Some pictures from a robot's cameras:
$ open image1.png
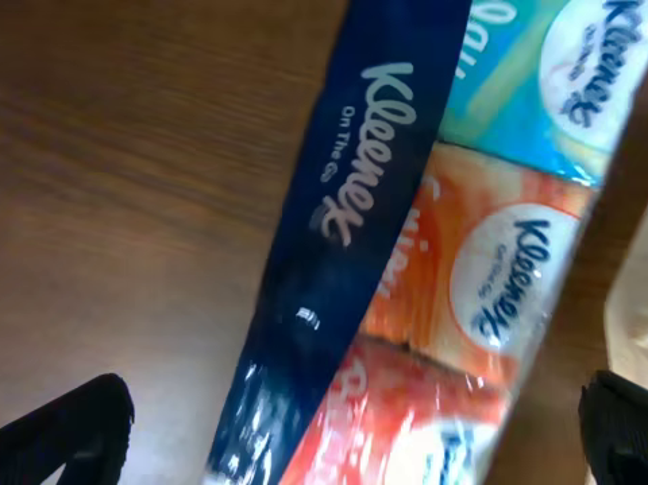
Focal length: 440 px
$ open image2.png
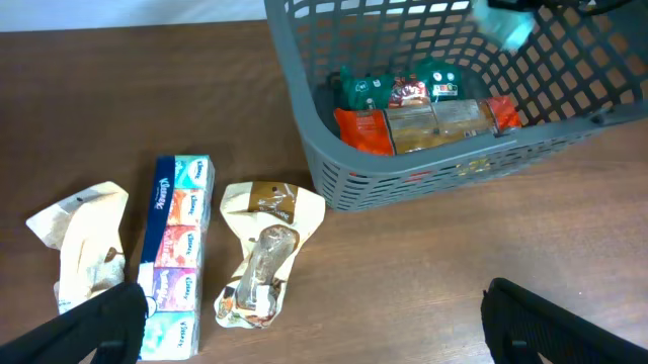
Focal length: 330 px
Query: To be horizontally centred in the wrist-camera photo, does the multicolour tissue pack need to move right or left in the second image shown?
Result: right
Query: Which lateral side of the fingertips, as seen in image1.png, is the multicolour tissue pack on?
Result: right
